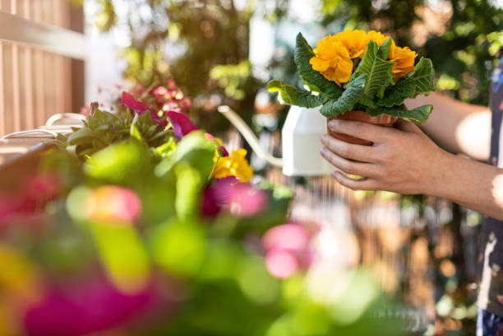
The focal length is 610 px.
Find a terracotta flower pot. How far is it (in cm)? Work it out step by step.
Pixel: (360, 118)
Edges: (328, 131), (396, 118)
Apparent span = √((396 - 328)² + (131 - 118)²) = 69 px
True span ≈ 10.1 cm
Distance = focal length · true span / apparent span = 610 · 10.1 / 69 = 89.3 cm
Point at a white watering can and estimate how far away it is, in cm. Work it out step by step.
Pixel: (292, 142)
Edges: (219, 111), (334, 168)
Apparent span = √((334 - 219)² + (168 - 111)²) = 128 px
True span ≈ 20.2 cm
Distance = focal length · true span / apparent span = 610 · 20.2 / 128 = 96.3 cm
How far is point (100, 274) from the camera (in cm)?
43.2
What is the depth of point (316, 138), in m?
0.945
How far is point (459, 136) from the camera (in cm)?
130.7
